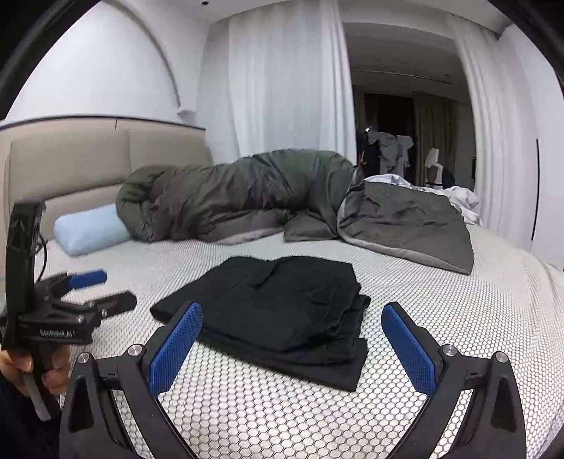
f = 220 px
Q1. closer to camera: the spot at x=145, y=95 or the spot at x=233, y=103?
A1. The spot at x=145, y=95

Q2. From the camera, how far is the spot at x=217, y=127?
A2. 6.0 ft

Q3. Judging from the image, how far is the spot at x=145, y=95 from the spot at x=197, y=276?
A3. 5.9 ft

Q4. Which is farther away in this picture, the spot at x=283, y=386 or the spot at x=197, y=276?
A4. The spot at x=197, y=276

Q5. What's the depth of the spot at x=403, y=155 in this frame?
A5. 9.5 ft

Q6. distance camera the spot at x=434, y=118
A6. 8.7 ft

